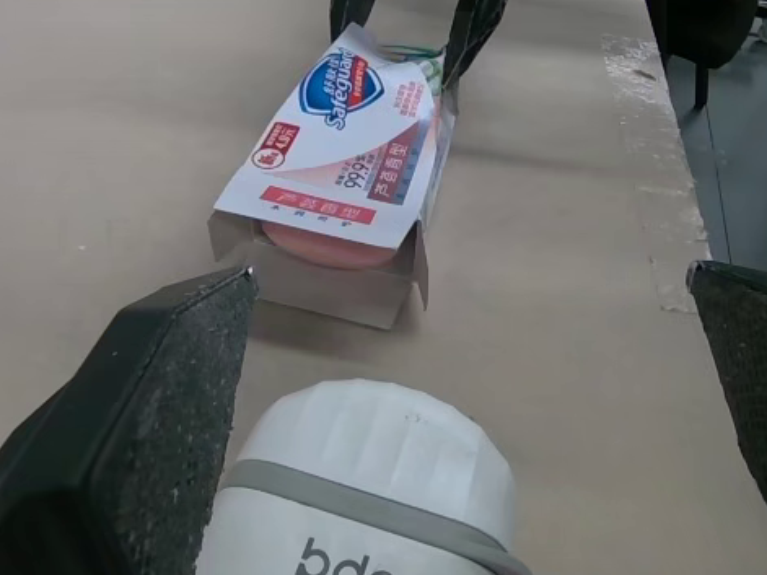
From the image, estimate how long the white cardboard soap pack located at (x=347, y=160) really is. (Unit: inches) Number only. 3.5
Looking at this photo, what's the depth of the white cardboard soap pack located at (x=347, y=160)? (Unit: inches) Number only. 8.0
